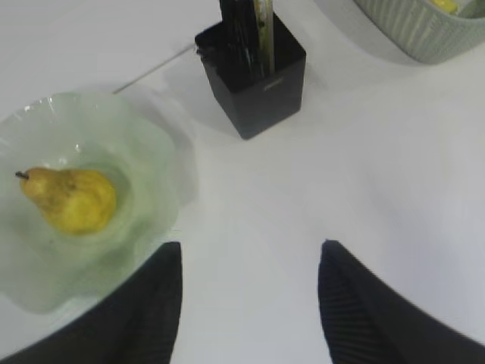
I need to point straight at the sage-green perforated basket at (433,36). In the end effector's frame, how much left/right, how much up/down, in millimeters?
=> Right by 179 millimeters, up by 62 millimeters
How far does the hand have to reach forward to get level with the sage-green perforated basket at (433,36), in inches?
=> 11.1 inches
